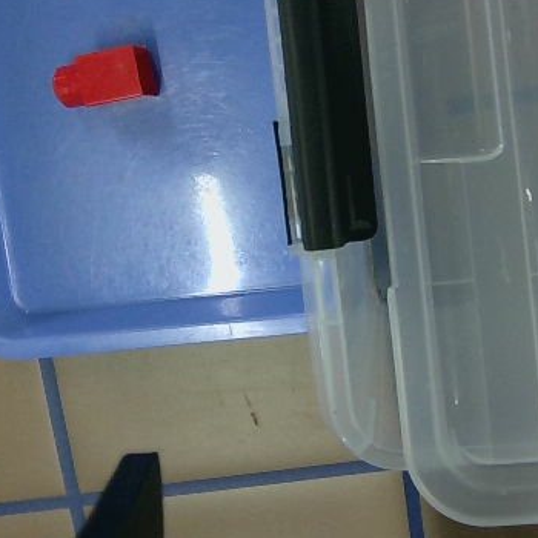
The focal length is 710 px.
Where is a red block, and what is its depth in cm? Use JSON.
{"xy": [111, 76], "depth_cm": 43.4}
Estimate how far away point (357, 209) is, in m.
0.297
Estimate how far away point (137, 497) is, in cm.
12.6
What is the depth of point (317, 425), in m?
0.492
